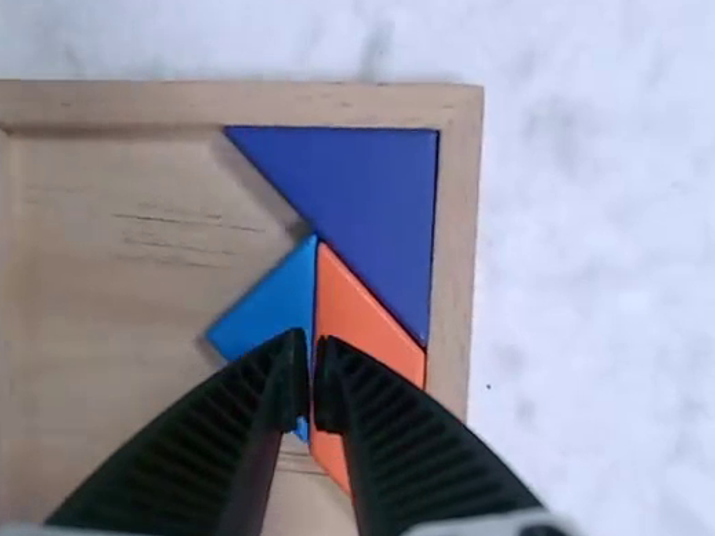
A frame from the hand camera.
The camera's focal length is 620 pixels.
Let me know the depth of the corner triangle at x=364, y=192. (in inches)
Maybe 5.4 in.

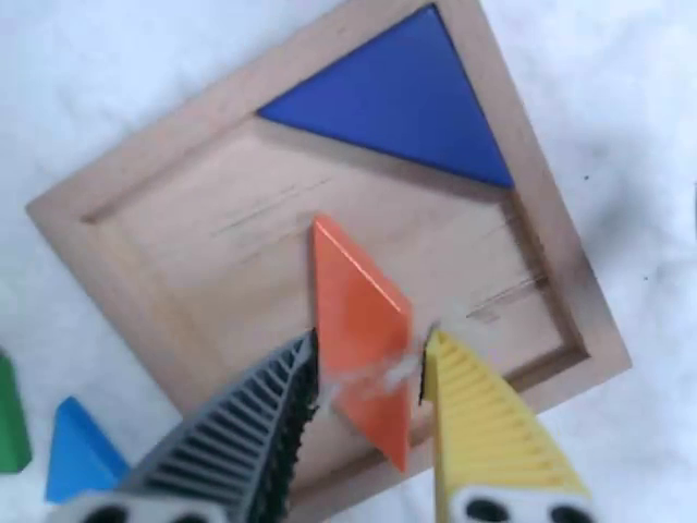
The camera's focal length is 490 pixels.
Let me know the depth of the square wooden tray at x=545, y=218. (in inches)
Maybe 5.0 in.

